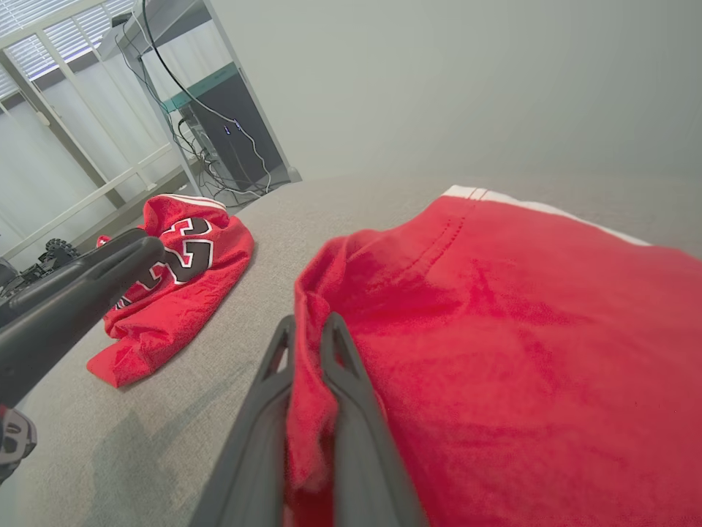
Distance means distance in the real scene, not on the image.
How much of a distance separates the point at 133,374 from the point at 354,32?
25.30 inches

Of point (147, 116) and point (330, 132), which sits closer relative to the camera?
point (330, 132)

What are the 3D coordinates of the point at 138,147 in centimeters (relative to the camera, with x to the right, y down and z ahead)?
(-147.2, -81.0, 239.0)

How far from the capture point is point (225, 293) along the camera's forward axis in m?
0.319

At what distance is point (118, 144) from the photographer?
229.6 cm

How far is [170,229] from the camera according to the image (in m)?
0.328

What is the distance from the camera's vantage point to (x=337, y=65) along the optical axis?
71.4 cm

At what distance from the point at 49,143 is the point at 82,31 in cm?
71.0

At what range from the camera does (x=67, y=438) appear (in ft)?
0.839

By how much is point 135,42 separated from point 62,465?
1.525m

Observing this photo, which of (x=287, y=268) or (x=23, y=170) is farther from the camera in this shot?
(x=23, y=170)

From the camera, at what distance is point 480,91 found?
0.586 meters

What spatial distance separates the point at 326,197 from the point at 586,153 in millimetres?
381

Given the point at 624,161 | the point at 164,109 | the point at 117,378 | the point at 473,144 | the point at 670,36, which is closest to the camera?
the point at 117,378

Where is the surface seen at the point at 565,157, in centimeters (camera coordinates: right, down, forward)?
(30.9, -15.3, 57.1)

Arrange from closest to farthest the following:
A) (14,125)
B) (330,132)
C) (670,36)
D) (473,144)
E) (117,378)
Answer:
1. (117,378)
2. (670,36)
3. (473,144)
4. (330,132)
5. (14,125)

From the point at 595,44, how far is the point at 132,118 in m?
2.678

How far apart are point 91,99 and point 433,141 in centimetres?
245.6

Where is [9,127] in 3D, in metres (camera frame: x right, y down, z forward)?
(-1.992, -0.808, 1.889)

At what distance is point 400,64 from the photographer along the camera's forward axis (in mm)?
634

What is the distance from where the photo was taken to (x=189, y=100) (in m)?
1.609

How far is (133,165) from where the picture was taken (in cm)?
237.1

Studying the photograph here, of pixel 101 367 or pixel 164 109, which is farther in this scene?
pixel 164 109
